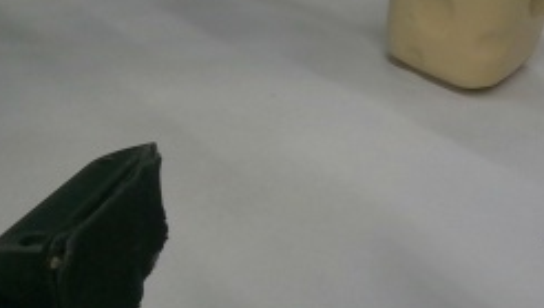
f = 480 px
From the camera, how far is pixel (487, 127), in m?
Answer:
0.265 m
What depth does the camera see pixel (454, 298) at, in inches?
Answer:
7.0 in
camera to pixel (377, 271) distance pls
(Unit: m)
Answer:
0.190 m
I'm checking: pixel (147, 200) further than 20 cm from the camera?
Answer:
Nope
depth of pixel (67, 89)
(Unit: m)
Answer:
0.299 m
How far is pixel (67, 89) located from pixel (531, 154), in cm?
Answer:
26.9 cm
